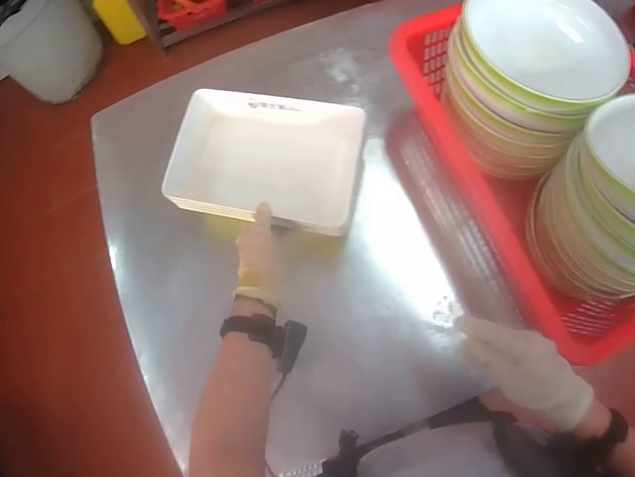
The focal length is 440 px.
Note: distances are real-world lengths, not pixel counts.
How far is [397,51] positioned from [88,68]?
160.9 centimetres

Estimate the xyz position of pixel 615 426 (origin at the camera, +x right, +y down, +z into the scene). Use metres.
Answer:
(0.303, 0.211, 0.347)

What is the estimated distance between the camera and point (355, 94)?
0.758m

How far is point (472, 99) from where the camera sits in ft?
1.775

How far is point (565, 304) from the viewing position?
0.649 meters

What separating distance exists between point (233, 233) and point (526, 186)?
44.6 cm

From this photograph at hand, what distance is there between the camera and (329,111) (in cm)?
66.9

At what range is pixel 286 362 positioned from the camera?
0.533m

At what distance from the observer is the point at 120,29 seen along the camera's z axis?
1598 mm

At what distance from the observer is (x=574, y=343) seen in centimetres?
46.8

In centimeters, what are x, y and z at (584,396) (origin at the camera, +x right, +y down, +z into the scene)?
(26.6, 17.1, 36.3)

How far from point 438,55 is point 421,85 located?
0.145m

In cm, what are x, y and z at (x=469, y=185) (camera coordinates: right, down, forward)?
(19.6, -6.7, 53.4)

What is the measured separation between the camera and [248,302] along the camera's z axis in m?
0.528

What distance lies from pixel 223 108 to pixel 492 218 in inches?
17.51

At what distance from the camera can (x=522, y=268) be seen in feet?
1.620
